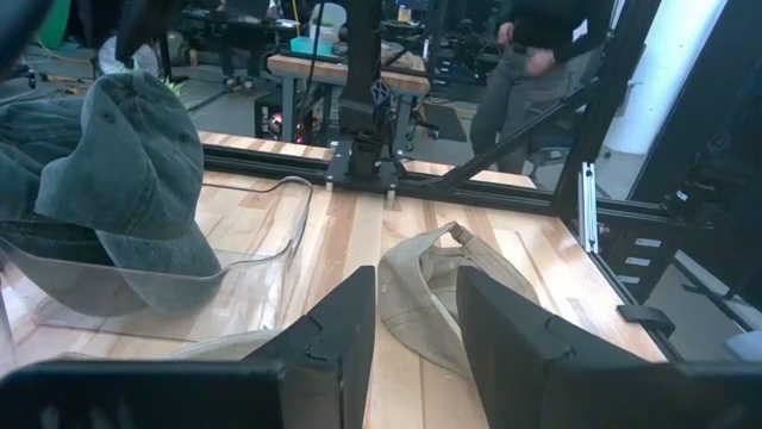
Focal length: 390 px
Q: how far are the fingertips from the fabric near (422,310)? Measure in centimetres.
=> 27.3
